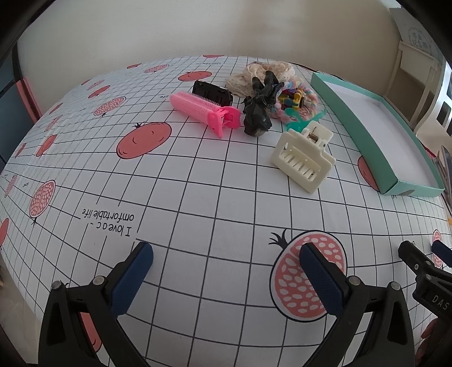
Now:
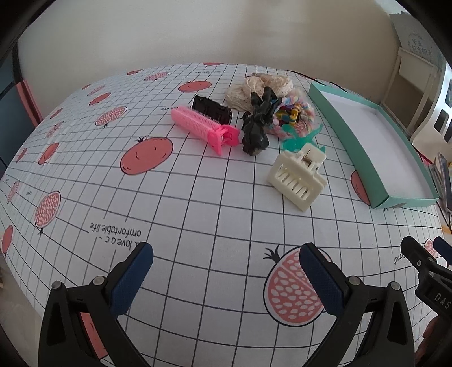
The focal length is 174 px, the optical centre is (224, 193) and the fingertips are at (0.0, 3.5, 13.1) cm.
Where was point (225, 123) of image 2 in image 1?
[226, 105]
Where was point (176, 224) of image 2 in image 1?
[172, 207]
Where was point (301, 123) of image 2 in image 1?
[304, 109]
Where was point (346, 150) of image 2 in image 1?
[351, 137]
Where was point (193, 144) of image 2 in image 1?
[193, 127]
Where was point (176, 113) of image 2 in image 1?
[176, 98]
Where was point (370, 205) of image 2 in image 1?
[379, 191]
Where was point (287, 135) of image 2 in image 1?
[290, 119]
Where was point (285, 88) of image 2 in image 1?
[287, 74]
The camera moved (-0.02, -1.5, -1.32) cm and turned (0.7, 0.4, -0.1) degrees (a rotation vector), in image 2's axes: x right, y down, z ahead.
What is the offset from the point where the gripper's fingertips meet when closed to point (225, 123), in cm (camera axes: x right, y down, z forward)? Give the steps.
Match in image 1: (226, 105)
Lens distortion: too large to triangulate
Depth ≈ 20.9 cm
Right of the camera ≈ 0.1 cm
Down from the camera ≈ -9.0 cm
Offset = (right, down, depth) - fingertips = (0.1, -9.0, 20.9) - (0.0, 3.5, 13.1) = (0.1, -12.5, 7.8) cm
Would closing now pinch that exact spot? no
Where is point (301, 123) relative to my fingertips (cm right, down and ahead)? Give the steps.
Match in image 1: (304, 109)
Lens distortion: too large to triangulate
Depth ≈ 21.0 cm
Right of the camera ≈ 10.6 cm
Down from the camera ≈ -9.8 cm
Offset = (right, down, depth) - fingertips = (10.6, -9.8, 21.0) - (0.0, 3.5, 13.1) = (10.6, -13.3, 7.9) cm
Would closing now pinch that exact spot? no
